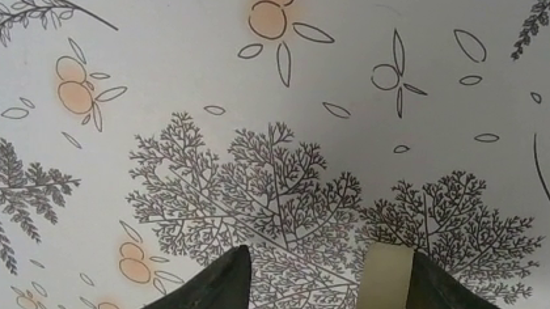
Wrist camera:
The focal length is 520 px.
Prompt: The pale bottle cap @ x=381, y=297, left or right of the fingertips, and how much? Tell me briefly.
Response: For the pale bottle cap @ x=381, y=297: 1.5 centimetres right.

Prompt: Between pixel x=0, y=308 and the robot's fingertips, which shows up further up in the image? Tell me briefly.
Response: In the image, the robot's fingertips appear further up.

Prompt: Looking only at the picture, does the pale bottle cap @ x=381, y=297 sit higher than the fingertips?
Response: No.

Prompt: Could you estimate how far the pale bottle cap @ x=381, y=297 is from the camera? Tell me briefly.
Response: Roughly 13.5 centimetres.

